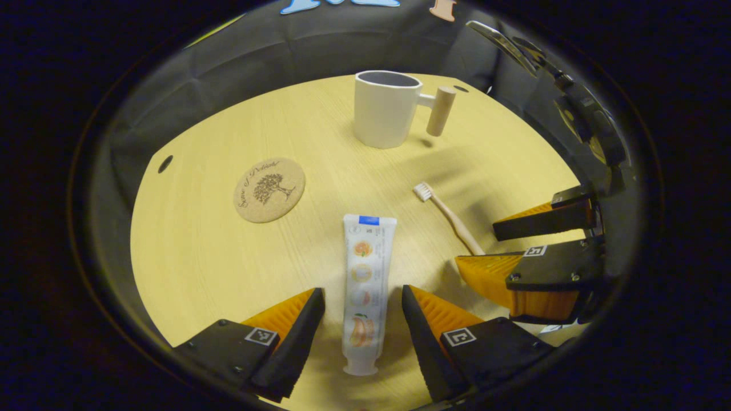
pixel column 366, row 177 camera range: 19.1 centimeters.
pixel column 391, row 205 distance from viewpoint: 17.5 centimeters.
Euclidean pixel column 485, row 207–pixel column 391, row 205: 11.5 centimeters.
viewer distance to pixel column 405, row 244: 15.4 centimeters.
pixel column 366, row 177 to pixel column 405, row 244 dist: 8.9 centimeters.
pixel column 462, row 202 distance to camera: 18.1 centimeters.
